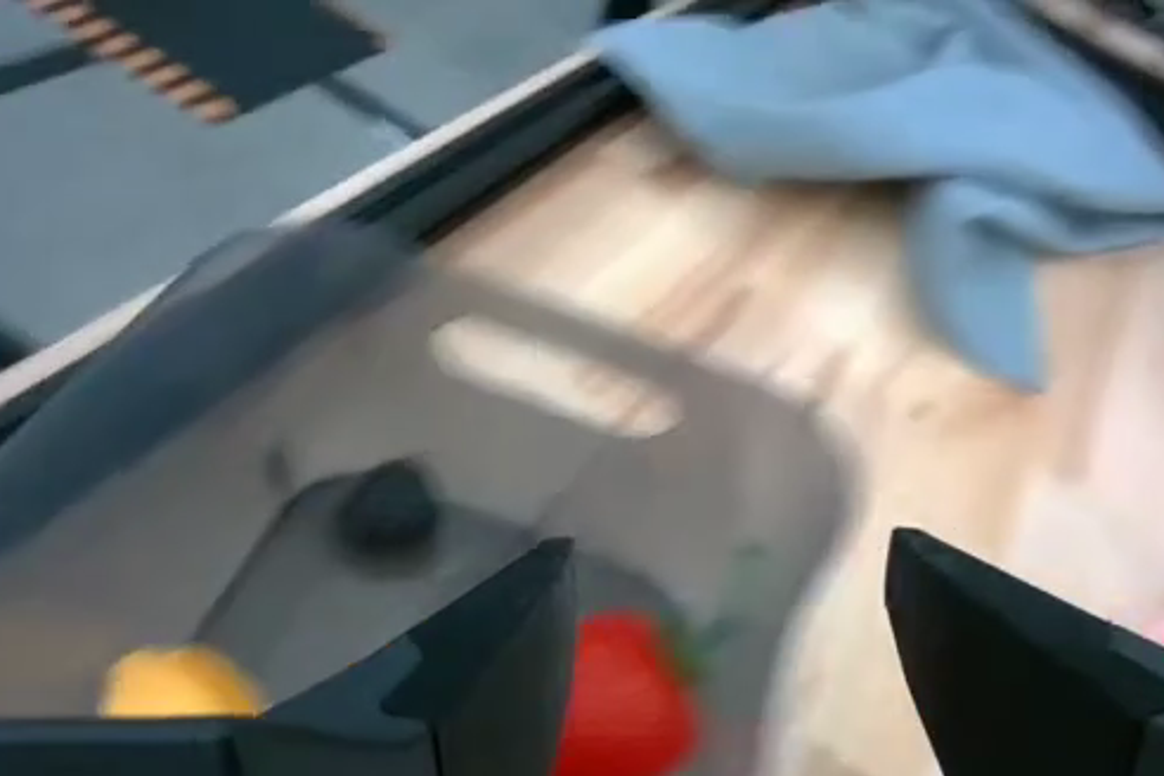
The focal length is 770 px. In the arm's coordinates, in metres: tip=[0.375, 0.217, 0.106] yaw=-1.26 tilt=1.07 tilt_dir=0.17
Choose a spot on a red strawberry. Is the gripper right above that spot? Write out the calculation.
Red strawberry: pixel (632, 710)
Where the gripper would land: (620, 738)
Offset right in the picture: about 0.003 m
Offset up in the picture: about 0.005 m
Picture right, in the arm's axes = (cos(yaw), sin(yaw)) = (cos(-1.26), sin(-1.26)) = (0.306, -0.952)
Picture up, in the arm's axes = (-sin(yaw), cos(yaw)) = (0.952, 0.306)
Move = offset right * picture right + offset up * picture up = 0.003 * (0.306, -0.952) + 0.005 * (0.952, 0.306) = (0.006, -0.001) m
Goal = tip + move = (0.375, 0.217) + (0.006, -0.001) = (0.381, 0.216) m
Length of the move = sqrt(0.006^2 + (-0.001)^2) = 0.006 m
Lined up (within 0.02 m)? 0.006 < 0.02, so yes
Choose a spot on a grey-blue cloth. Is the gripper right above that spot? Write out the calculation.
Grey-blue cloth: pixel (852, 91)
Where the gripper would land: (620, 738)
Offset right in the picture: about 0.097 m
Offset up in the picture: about 0.300 m
Picture right, in the arm's axes = (cos(yaw), sin(yaw)) = (cos(-1.26), sin(-1.26)) = (0.306, -0.952)
Picture up, in the arm's axes = (-sin(yaw), cos(yaw)) = (0.952, 0.306)
Move = offset right * picture right + offset up * picture up = 0.097 * (0.306, -0.952) + 0.300 * (0.952, 0.306) = (0.315, -0.001) m
Goal = tip + move = (0.375, 0.217) + (0.315, -0.001) = (0.690, 0.216) m
Length of the move = sqrt(0.315^2 + (-0.001)^2) = 0.315 m
Lined up (within 0.02 m)? 0.315 >= 0.02, so no
